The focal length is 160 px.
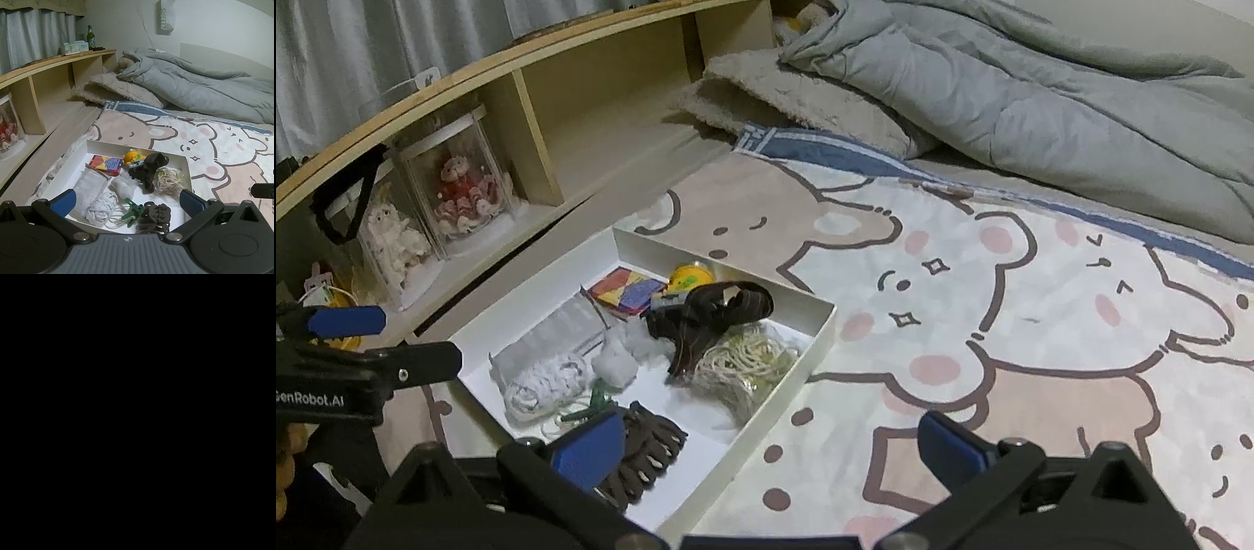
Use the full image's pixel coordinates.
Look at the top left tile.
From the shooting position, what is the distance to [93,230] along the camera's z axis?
9.27 inches

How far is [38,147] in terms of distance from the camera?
543mm

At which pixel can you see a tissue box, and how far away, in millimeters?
(75,47), 887 millimeters

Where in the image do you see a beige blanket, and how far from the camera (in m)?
(124, 90), 0.794 m

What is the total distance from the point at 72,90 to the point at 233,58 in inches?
52.90

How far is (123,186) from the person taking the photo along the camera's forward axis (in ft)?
1.142

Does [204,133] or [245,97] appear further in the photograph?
[245,97]

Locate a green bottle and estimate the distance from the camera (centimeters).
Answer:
(90,38), 113.2 centimeters

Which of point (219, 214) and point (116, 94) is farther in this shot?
point (116, 94)

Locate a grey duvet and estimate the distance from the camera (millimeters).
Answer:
(212, 88), 892 millimeters

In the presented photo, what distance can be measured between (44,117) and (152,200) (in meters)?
0.673

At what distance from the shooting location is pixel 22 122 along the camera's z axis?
1.789 feet

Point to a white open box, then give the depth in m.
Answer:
(186, 169), 0.426 m

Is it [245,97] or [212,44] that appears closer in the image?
[245,97]

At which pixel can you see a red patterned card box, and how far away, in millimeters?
(107, 165), 427 millimeters

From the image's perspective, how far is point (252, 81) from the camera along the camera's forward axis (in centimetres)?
98.0

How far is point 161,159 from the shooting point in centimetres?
41.9

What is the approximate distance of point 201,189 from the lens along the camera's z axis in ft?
1.287

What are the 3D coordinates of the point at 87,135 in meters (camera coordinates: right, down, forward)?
(-0.179, -0.007, 0.554)

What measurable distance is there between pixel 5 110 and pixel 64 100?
50.1 centimetres

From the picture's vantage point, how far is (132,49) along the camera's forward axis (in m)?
1.035

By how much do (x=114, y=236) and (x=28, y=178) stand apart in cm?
47.9

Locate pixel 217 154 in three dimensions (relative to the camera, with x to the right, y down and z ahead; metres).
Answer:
(0.301, 0.059, 0.536)
